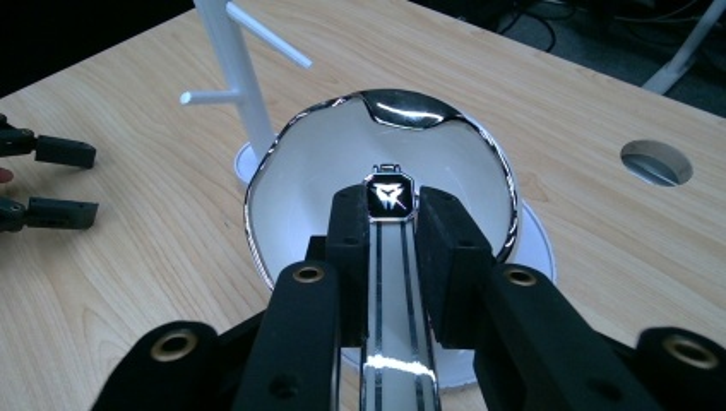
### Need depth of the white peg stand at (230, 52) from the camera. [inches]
8.6in

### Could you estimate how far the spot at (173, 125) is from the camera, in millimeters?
355mm

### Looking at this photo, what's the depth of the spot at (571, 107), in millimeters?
334mm

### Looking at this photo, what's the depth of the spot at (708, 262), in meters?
0.242m

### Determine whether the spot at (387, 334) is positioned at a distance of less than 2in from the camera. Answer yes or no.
no

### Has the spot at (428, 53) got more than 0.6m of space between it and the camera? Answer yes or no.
no

